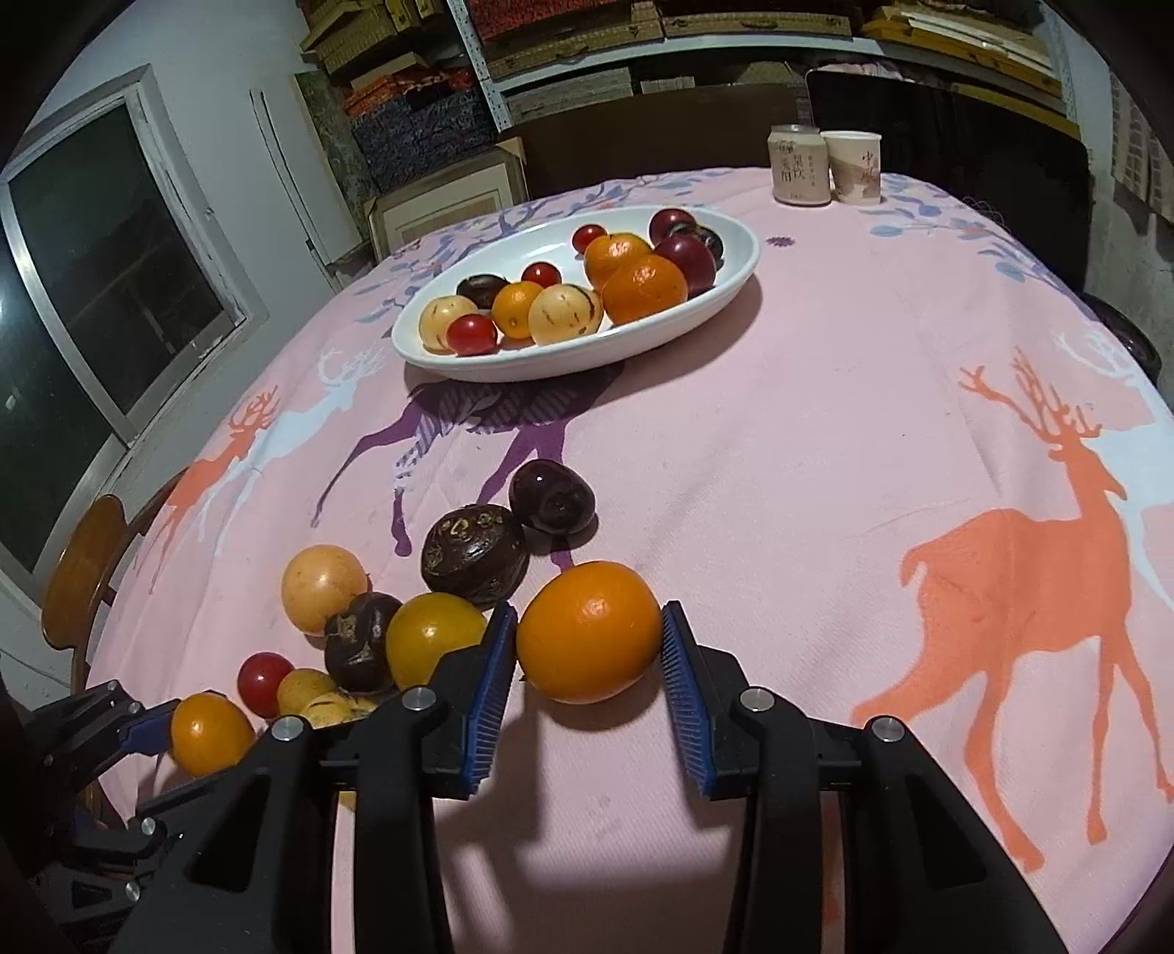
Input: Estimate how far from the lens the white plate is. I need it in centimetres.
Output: 36.0 cm
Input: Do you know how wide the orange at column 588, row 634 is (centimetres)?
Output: 4.0 cm
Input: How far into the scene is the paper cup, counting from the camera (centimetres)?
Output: 30.3 cm
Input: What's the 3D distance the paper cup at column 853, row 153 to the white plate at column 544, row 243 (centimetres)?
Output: 34.5 cm
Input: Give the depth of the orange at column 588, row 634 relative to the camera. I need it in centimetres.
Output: 10.6 cm
